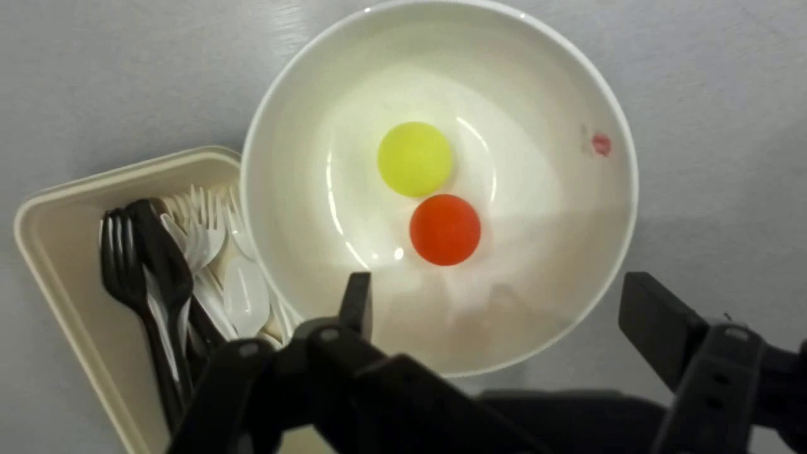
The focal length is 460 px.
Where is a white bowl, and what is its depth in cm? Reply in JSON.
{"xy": [558, 107], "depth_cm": 21.8}
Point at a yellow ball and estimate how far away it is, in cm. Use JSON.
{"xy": [415, 158], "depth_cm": 25.6}
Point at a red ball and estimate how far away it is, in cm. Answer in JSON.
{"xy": [444, 230], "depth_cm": 27.0}
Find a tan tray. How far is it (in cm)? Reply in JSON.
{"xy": [69, 253], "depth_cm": 28.6}
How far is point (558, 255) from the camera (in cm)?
24.6
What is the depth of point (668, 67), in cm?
25.3
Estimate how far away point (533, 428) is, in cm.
8.6
